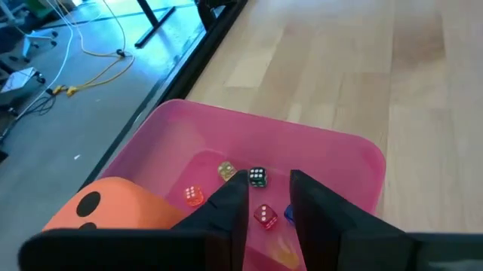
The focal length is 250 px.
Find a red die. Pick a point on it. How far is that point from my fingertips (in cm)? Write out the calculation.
Where the fingertips would meet: at (266, 180), depth ≈ 11.0 cm
Red die: at (266, 215), depth ≈ 20.1 cm
Ahead = object depth - fingertip depth = 20.1 - 11.0 = 9.1 cm
Right of the fingertips ≈ 0.8 cm
Down from the fingertips ≈ 4.5 cm
Total distance = √(ahead² + right² + down²) = √(9.1² + 0.8² + 4.5²) = 10.2 cm
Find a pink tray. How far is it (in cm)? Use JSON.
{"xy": [193, 135], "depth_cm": 25.1}
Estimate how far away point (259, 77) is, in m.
0.326
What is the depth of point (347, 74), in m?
0.286
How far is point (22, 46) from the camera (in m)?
3.109
